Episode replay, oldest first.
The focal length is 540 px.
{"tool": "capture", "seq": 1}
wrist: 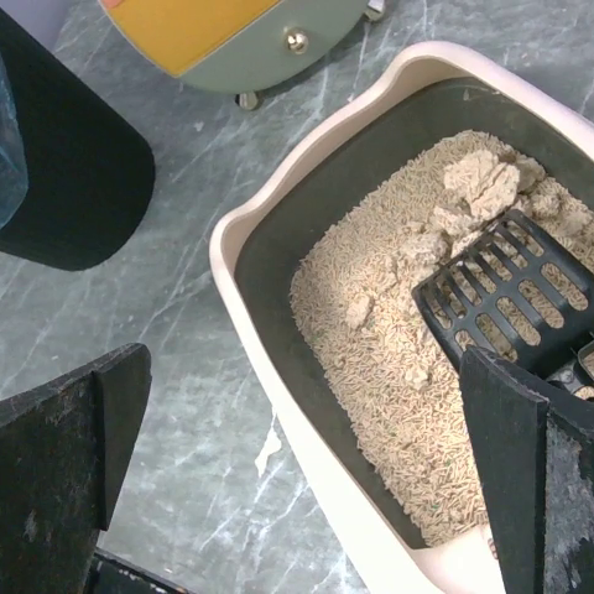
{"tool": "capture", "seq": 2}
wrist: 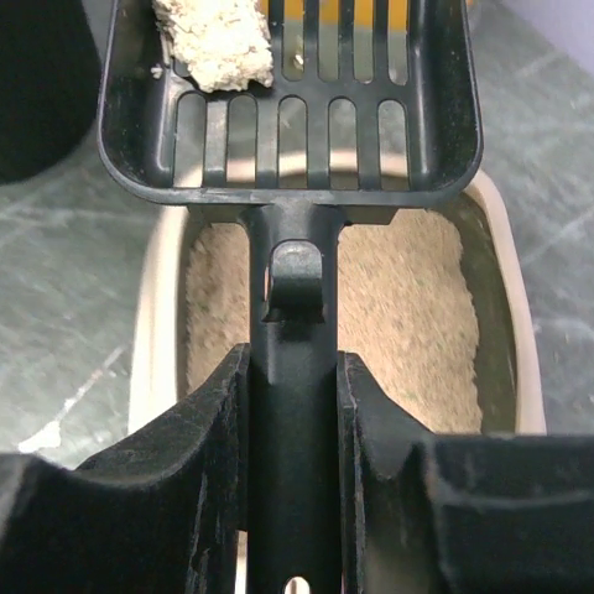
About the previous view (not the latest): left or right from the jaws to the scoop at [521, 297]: right
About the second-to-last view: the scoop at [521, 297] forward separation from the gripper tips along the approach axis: 4.6 in
